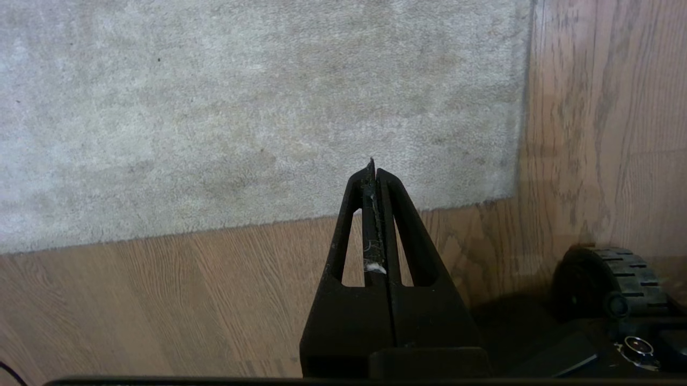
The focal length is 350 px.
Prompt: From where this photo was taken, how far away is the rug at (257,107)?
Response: about 440 mm

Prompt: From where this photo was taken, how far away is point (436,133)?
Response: about 442 mm

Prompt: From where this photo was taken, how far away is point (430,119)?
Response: about 436 mm

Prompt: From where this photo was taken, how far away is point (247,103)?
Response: about 438 mm

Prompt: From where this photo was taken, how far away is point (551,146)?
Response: about 458 mm

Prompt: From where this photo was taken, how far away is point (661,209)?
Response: about 490 mm

